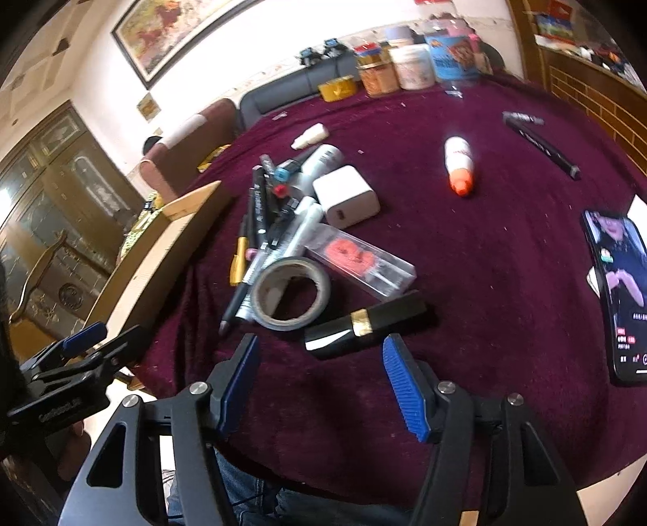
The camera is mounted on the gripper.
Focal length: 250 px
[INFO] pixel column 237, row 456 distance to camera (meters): 0.125
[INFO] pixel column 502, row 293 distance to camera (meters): 0.124
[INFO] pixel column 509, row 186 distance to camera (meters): 0.168
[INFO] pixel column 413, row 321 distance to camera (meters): 0.130
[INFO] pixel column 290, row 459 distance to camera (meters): 0.113
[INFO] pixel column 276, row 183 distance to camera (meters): 0.252
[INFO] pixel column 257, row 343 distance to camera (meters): 0.110
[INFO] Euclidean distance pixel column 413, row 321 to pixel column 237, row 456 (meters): 0.143
